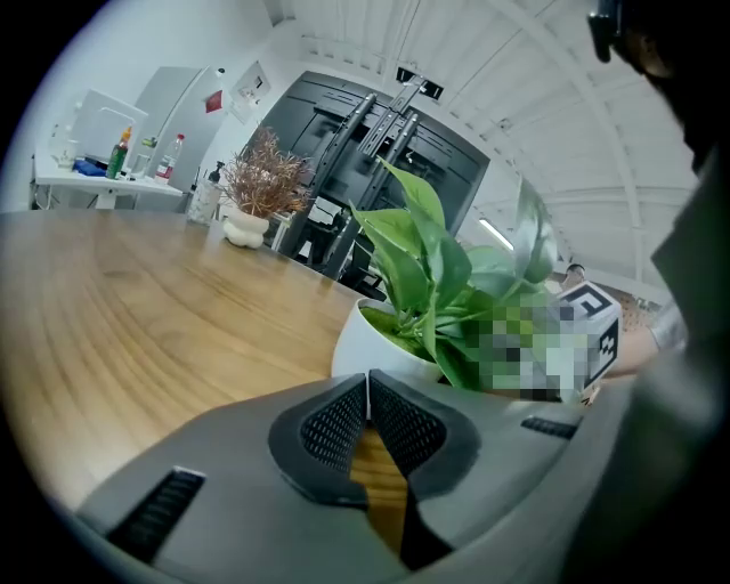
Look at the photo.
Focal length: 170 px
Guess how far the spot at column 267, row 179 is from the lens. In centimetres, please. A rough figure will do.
About 31 centimetres
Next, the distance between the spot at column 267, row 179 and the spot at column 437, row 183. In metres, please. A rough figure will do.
About 0.75 metres
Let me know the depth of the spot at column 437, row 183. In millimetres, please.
About 726 millimetres
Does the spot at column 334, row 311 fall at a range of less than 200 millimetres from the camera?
No
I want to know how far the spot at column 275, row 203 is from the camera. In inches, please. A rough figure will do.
About 14 inches
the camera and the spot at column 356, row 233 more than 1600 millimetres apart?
No
